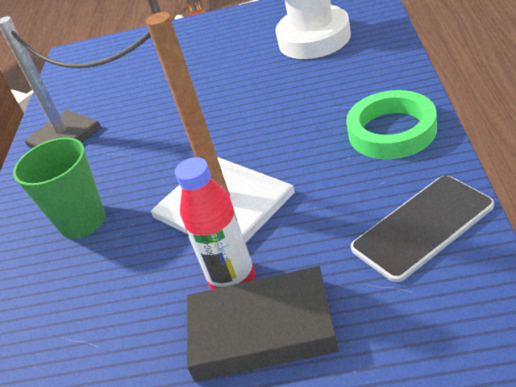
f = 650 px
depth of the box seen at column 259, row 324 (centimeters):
58.9
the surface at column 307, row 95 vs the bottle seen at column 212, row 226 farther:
surface at column 307, row 95
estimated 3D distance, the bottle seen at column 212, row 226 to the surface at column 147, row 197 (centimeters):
23.4
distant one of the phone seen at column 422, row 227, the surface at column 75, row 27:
surface at column 75, row 27
